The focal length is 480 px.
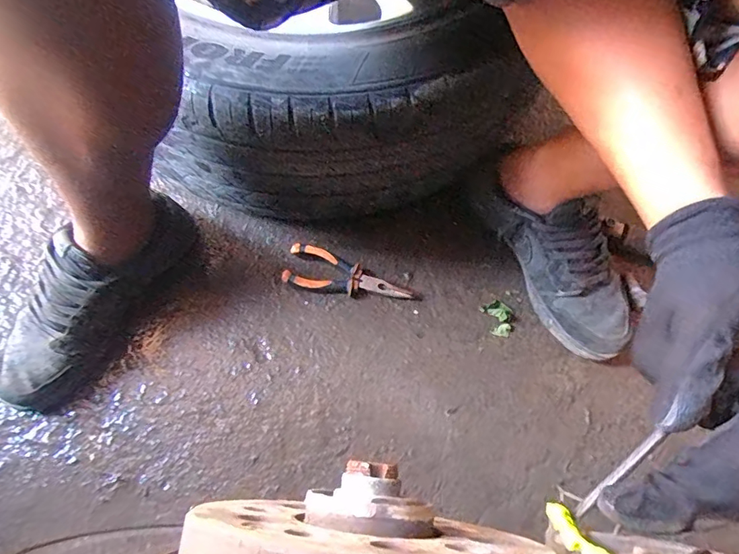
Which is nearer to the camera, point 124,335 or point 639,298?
point 124,335

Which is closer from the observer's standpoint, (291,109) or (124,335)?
(291,109)

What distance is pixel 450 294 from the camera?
22.84 inches

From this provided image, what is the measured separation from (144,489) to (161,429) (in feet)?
0.193

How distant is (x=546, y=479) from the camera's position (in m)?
0.523

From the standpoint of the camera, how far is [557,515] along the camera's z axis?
0.232 metres

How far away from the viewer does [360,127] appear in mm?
427

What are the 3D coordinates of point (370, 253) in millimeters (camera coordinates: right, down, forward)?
(1, -29, 583)

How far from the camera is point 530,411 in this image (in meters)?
0.545

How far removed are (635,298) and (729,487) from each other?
1.323ft

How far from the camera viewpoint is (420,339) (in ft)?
1.843

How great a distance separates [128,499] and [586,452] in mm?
486

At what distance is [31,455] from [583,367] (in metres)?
0.606

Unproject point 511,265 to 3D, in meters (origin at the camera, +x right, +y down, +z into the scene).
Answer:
(0.171, -0.013, 0.589)

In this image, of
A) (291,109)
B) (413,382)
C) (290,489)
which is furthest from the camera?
(413,382)

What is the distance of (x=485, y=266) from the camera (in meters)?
0.589

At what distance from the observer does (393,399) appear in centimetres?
53.4

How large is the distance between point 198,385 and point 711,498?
452mm

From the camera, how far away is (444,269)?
58.4 cm

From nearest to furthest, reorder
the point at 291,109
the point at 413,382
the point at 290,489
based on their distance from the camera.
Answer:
the point at 291,109 < the point at 290,489 < the point at 413,382

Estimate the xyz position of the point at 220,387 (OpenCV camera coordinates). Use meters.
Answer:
(-0.165, 0.122, 0.519)

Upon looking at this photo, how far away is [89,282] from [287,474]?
0.915 ft

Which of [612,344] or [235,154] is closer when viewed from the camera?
[235,154]
